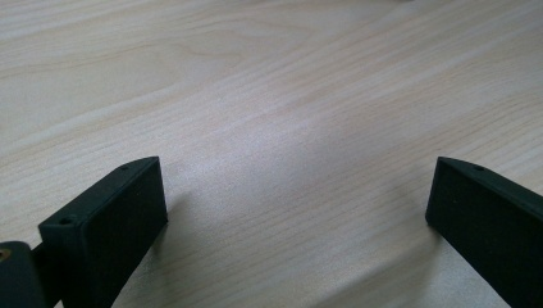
> I'd like the distance from the camera to pixel (287,265).
12.7 centimeters
> What's the z-distance of pixel (90,289) from the camera?
6.5 centimeters
> Would you say pixel (480,290) lies more than 7 centimeters from where the camera is? True or false?
True
